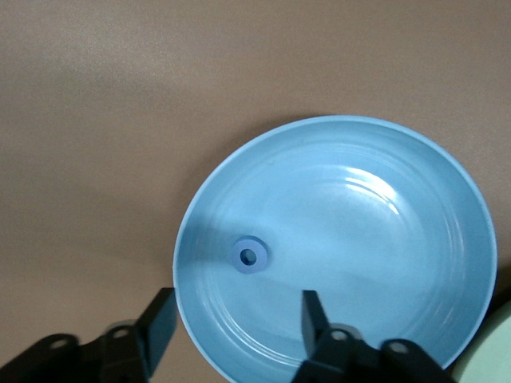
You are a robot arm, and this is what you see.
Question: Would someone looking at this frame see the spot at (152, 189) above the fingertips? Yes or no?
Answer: yes

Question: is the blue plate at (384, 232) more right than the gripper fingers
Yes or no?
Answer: yes

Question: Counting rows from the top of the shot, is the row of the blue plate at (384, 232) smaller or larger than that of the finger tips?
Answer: smaller

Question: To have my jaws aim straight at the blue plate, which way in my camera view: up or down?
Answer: up

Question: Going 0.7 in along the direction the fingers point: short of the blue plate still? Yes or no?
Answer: yes

